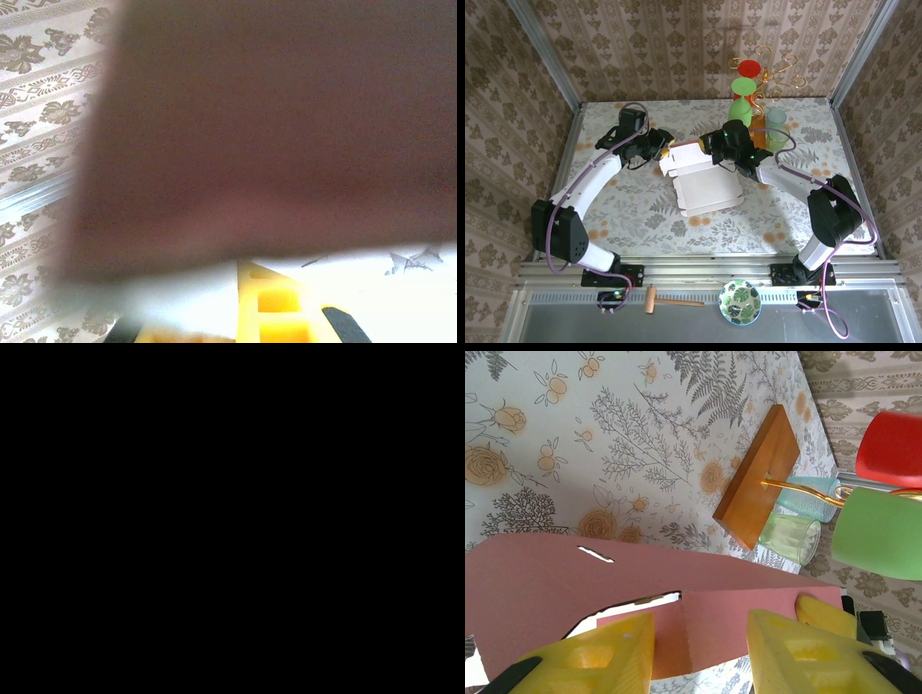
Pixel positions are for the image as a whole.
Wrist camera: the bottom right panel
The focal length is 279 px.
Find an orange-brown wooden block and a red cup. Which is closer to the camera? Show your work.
Orange-brown wooden block: pixel (758, 476), depth: about 43.4 cm
Red cup: pixel (893, 440), depth: about 30.0 cm
Comparison: 30.0 < 43.4
Closer: red cup
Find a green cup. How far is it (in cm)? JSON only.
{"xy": [876, 533], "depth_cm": 25.0}
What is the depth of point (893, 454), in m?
0.302
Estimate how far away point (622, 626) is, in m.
0.080
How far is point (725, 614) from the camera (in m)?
0.110
